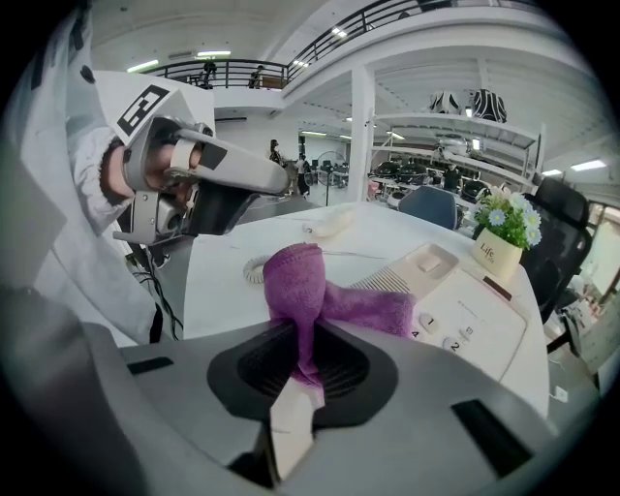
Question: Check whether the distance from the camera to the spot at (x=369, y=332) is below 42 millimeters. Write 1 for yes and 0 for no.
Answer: 0

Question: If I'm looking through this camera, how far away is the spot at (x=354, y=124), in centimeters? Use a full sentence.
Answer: The spot at (x=354, y=124) appears at a camera distance of 162.9 centimeters.

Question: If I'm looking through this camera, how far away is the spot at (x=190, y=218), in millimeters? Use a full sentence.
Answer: The spot at (x=190, y=218) has a depth from the camera of 136 millimeters.

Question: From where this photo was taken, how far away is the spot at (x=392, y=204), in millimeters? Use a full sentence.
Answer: The spot at (x=392, y=204) sits 1719 millimeters from the camera.

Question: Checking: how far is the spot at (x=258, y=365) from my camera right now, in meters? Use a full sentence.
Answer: In camera coordinates, the spot at (x=258, y=365) has a depth of 0.063 meters.

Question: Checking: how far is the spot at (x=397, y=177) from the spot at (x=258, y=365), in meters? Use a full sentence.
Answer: The Euclidean distance from the spot at (x=397, y=177) to the spot at (x=258, y=365) measures 2.042 meters.

